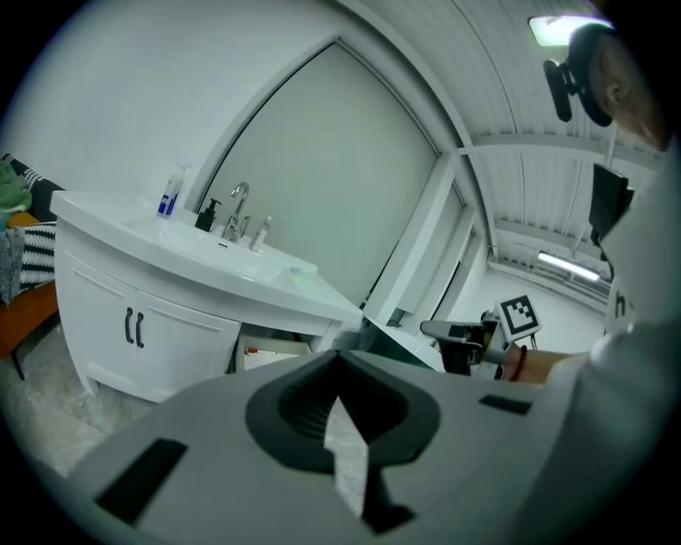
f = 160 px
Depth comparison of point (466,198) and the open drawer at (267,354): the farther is point (466,198).
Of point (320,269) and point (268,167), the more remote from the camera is point (320,269).
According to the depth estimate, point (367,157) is 1.07 m from the camera.
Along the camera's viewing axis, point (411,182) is 1.37 m out.
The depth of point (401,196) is 1.37 m.
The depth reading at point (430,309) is 2.02 m.
